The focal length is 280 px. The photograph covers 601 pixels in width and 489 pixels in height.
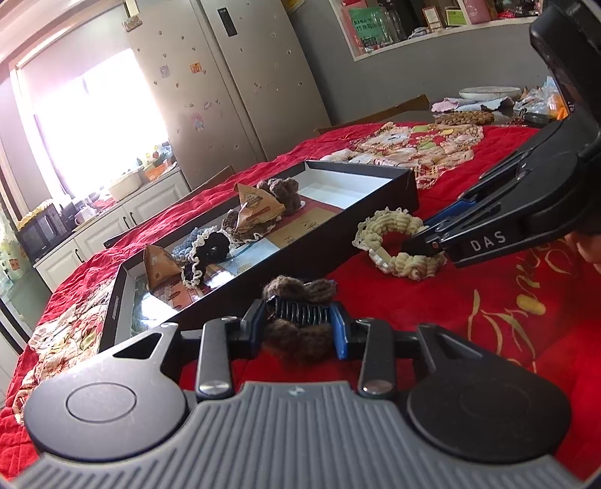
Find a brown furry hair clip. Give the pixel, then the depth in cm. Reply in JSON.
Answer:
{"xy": [301, 333], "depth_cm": 13.8}

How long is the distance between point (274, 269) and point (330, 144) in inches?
18.94

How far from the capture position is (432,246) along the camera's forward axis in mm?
167

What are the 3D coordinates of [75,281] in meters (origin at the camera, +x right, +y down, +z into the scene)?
(-0.510, 0.097, 0.487)

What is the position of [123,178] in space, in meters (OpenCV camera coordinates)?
(-1.181, -0.415, 1.603)

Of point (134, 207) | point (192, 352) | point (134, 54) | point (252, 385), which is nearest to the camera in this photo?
point (252, 385)

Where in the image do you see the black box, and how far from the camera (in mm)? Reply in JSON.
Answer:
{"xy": [340, 241], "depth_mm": 224}

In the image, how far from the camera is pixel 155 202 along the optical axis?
65.30 inches

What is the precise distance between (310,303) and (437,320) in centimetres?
7.6

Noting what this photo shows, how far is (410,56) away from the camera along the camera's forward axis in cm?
92.5

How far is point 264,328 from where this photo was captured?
13.2cm

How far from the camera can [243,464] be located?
0.122 ft

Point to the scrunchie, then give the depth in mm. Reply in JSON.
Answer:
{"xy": [387, 226], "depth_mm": 209}

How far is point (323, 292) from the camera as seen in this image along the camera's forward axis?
0.164 m

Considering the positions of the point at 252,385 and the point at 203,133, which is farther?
the point at 203,133

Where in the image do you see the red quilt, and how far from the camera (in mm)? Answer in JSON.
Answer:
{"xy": [470, 320], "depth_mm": 133}

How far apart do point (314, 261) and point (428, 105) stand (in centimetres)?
97.2

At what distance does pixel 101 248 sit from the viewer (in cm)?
156.5

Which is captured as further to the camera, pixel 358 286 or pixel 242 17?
pixel 242 17

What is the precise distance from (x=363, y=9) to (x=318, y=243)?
1363 millimetres

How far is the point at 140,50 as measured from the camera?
1037 millimetres
